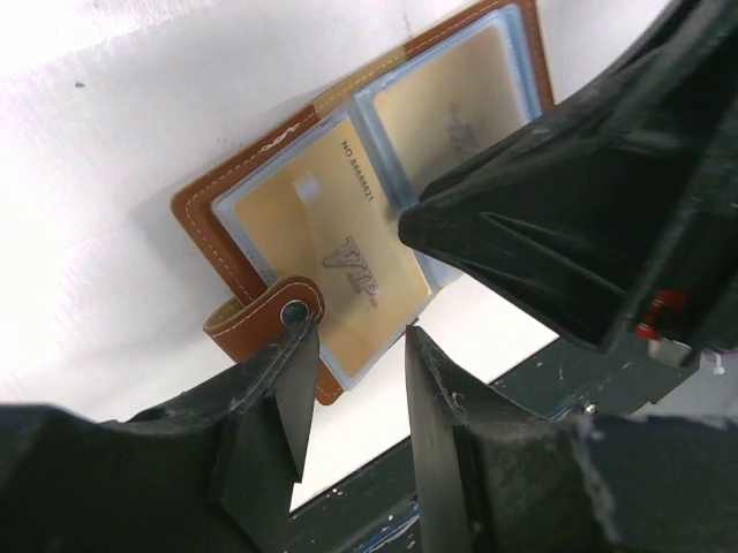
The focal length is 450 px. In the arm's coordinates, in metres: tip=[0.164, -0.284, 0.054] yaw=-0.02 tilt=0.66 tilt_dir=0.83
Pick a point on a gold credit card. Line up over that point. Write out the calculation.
Gold credit card: at (446, 110)
Spot straight below the gripper: (332, 299)
Error right in the image ≈ 0.052 m
Error up in the image ≈ 0.066 m
Image right, in the arm's axes = (cos(yaw), sin(yaw)) = (cos(-0.02), sin(-0.02)) = (1.000, -0.020)
Image up, in the arm's axes = (-sin(yaw), cos(yaw)) = (0.020, 1.000)
Move = error right × image right + error up × image up = 0.052 × (1.000, -0.020) + 0.066 × (0.020, 1.000) = (0.053, 0.065) m
Target = tip + move = (0.164, -0.284) + (0.053, 0.065) = (0.217, -0.219) m
Distance to move = √(0.053² + 0.065²) = 0.084 m
Lined up already (within 0.02 m)? 0.084 ≥ 0.02, so no
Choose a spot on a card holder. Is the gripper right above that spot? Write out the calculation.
Card holder: at (228, 213)
Spot straight below the gripper: (332, 299)
Error right in the image ≈ -0.034 m
Error up in the image ≈ 0.036 m
Image right, in the arm's axes = (cos(yaw), sin(yaw)) = (cos(-0.02), sin(-0.02)) = (1.000, -0.020)
Image up, in the arm's axes = (-sin(yaw), cos(yaw)) = (0.020, 1.000)
Move = error right × image right + error up × image up = -0.034 × (1.000, -0.020) + 0.036 × (0.020, 1.000) = (-0.033, 0.037) m
Target = tip + move = (0.164, -0.284) + (-0.033, 0.037) = (0.131, -0.247) m
Distance to move = √((-0.033)² + 0.037²) = 0.050 m
Lined up (within 0.02 m)? 0.050 ≥ 0.02, so no
